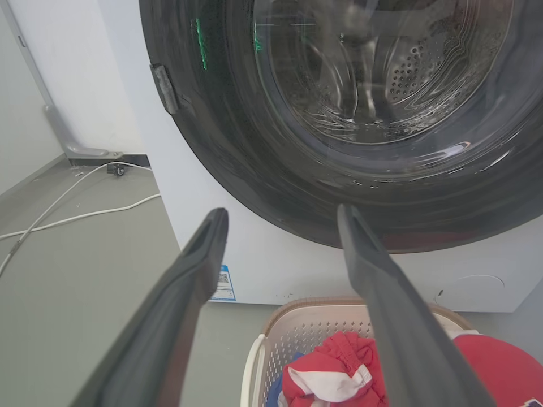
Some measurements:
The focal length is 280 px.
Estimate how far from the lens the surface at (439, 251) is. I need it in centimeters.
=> 39.7 centimeters
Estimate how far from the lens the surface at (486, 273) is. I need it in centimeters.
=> 41.7 centimeters
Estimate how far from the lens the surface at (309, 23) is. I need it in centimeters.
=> 28.8 centimeters
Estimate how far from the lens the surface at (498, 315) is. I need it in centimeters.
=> 50.4 centimeters
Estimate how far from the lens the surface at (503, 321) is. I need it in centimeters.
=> 49.3 centimeters
